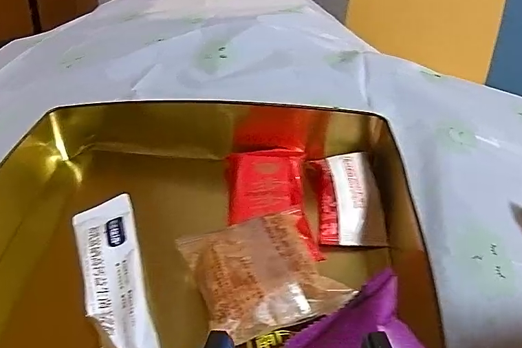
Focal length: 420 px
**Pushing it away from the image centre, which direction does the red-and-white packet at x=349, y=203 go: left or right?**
right

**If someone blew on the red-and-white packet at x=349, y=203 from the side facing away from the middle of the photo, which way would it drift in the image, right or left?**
left

